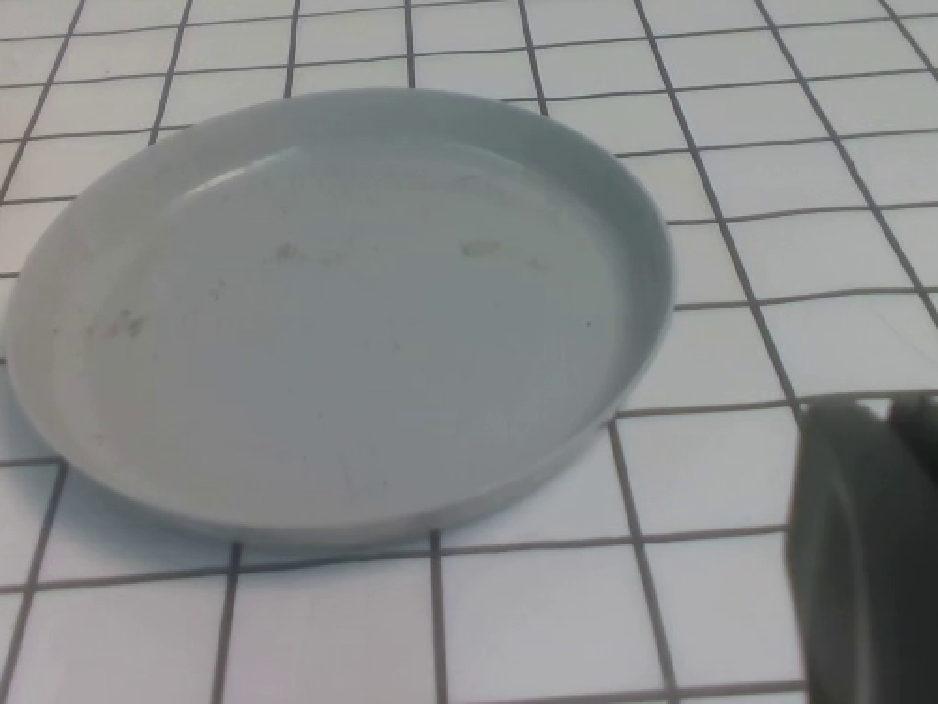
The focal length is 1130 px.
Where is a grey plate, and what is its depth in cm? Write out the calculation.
Location: (102, 423)
Edge pixels: (18, 398), (670, 240)
Apparent size = √((670 - 18)² + (398 - 240)²) = 671 px
Actual size ≈ 18.5 cm
Distance from the camera = focal length · actual size / apparent size = 1130 · 18.5 / 671 = 31.2 cm
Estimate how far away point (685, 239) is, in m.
0.357
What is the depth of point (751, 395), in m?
0.304
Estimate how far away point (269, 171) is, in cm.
39.2
